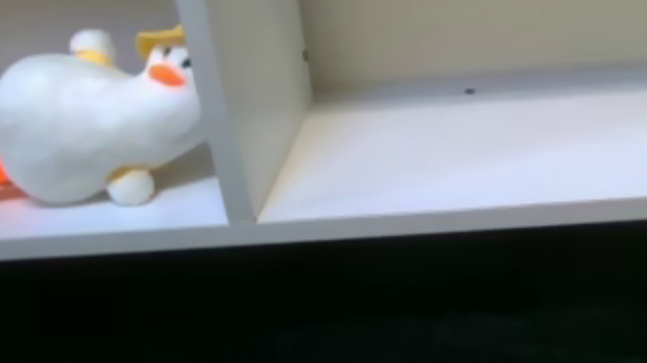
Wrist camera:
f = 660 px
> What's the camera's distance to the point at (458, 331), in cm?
36.3 centimeters
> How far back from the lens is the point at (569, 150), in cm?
34.5 centimeters
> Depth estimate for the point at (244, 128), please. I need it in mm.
323 millimeters
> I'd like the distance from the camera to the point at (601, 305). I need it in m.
0.357 meters
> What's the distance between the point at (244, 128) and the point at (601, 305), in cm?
22.0 centimeters
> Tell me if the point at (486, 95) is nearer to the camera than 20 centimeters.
No
